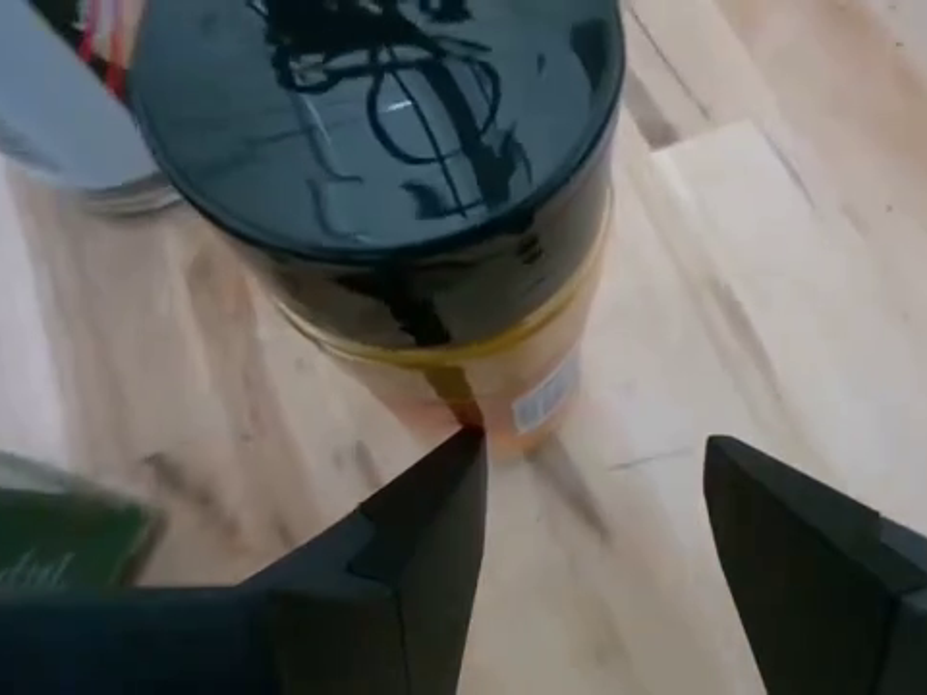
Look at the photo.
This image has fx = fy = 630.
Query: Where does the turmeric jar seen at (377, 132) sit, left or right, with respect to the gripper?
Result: left
